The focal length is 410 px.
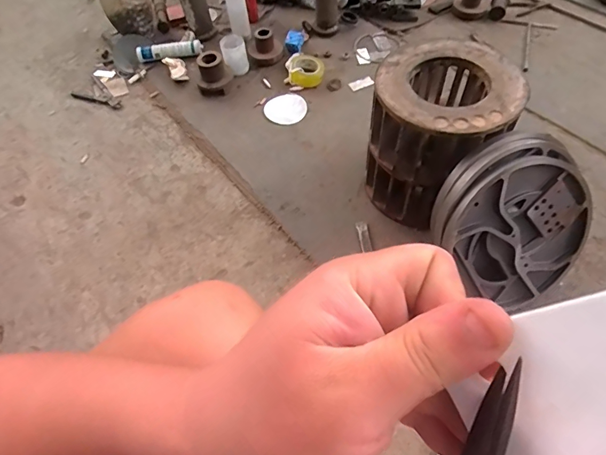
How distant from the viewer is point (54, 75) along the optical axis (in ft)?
4.777

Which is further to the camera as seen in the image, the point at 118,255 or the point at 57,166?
the point at 57,166

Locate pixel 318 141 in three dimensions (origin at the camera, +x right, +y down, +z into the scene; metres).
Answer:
(0.045, -0.252, 1.203)

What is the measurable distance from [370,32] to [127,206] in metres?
1.036

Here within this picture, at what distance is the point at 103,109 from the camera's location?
134.3 centimetres

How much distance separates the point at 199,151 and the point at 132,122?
0.279m

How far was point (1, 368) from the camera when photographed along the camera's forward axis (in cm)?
26.5

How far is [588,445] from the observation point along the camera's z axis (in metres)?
0.136

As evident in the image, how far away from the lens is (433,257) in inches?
6.75

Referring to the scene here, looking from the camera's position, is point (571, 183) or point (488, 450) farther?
point (571, 183)

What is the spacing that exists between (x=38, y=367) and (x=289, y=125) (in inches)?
41.84

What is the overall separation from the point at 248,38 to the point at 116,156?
588 mm

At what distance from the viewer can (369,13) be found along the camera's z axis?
1527 mm

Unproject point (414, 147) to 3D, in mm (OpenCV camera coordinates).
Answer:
(224, -161, 829)

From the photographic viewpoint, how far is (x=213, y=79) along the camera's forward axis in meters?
1.306

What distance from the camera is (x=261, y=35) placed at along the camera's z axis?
1357 millimetres

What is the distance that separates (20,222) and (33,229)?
49 mm

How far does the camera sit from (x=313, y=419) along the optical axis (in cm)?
14.0

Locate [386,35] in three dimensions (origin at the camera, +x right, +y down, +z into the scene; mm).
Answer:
(299, -690, 1468)

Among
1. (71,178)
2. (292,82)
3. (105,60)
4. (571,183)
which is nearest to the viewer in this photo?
(571,183)

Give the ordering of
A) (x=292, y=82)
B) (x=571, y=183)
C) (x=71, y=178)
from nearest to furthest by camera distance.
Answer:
(x=571, y=183) → (x=71, y=178) → (x=292, y=82)

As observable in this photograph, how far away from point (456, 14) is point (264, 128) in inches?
35.67
